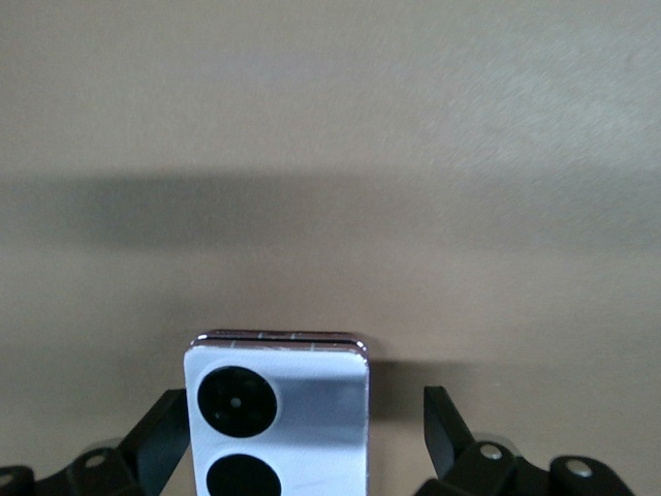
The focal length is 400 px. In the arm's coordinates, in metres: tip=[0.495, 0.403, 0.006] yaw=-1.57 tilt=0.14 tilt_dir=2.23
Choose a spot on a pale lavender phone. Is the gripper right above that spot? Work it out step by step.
Pale lavender phone: pixel (280, 414)
Where the gripper would land: (306, 395)
Error right in the picture ≈ -0.007 m
Error up in the picture ≈ -0.001 m
Picture right, in the arm's axes = (cos(yaw), sin(yaw)) = (cos(-1.57), sin(-1.57)) = (0.001, -1.000)
Picture up, in the arm's axes = (-sin(yaw), cos(yaw)) = (1.000, 0.001)
Move = error right · picture right + error up · picture up = -0.007 · (0.001, -1.000) + (-0.001) · (1.000, 0.001) = (-0.001, 0.007) m
Target = tip + move = (0.495, 0.403) + (-0.001, 0.007) = (0.494, 0.410) m
Length of the move = √((-0.001)² + 0.007²) = 0.007 m
Lined up (within 0.02 m)? 0.007 < 0.02, so yes
